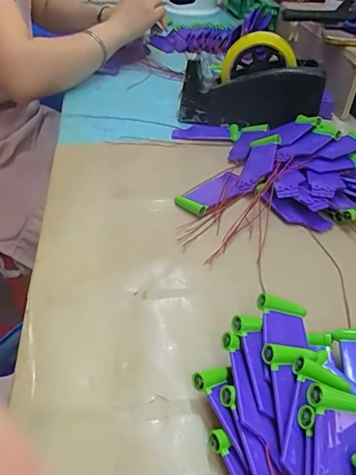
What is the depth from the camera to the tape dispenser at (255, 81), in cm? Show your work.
Opposite edges: (184, 75), (326, 81)
Actual size across the line of sight ≈ 19.5 cm
Size in the image = √((326 - 184)² + (81 - 75)²) = 142 px
Focal length ≈ 420 px
Distance = focal length · actual size / size in the image = 420 · 19.5 / 142 = 57.7 cm
